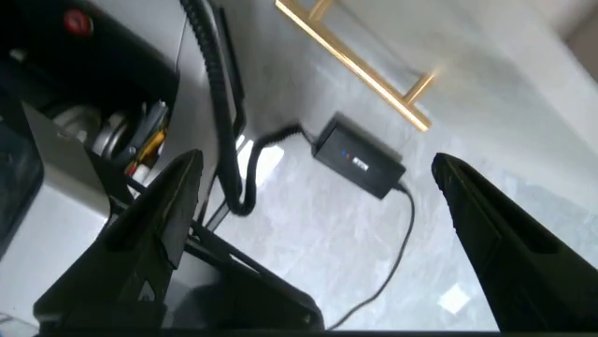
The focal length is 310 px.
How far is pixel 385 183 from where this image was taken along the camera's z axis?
0.65 meters

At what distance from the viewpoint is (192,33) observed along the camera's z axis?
1.226 feet

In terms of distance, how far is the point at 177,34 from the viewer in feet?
1.25
